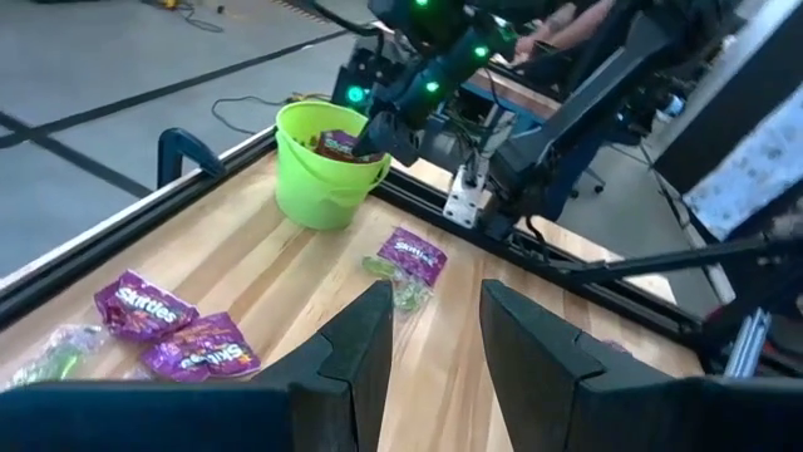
[request] nearer the camera? the purple packet at (x=143, y=313) or the lime green bucket
A: the purple packet
B: the lime green bucket
[reply] A
[request] Can you tell whether the purple packet at (x=143, y=313) is broader than 17 centimeters?
A: No
B: Yes
[reply] A
